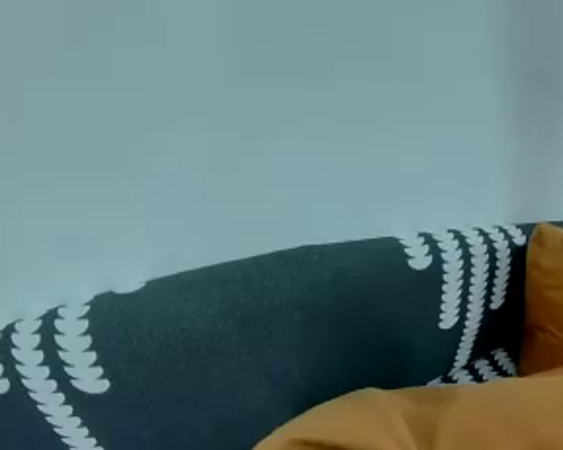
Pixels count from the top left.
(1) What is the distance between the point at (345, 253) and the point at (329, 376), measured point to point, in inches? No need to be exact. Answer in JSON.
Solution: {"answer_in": 7}
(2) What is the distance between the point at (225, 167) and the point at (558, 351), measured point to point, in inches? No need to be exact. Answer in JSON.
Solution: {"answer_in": 24}
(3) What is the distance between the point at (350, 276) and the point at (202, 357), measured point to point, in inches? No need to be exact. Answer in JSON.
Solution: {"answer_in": 8}
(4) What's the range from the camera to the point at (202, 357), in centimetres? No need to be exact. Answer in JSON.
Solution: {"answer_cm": 35}
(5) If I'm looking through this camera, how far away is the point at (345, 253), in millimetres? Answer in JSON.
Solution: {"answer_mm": 403}
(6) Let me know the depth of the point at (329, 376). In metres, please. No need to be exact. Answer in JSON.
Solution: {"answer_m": 0.39}
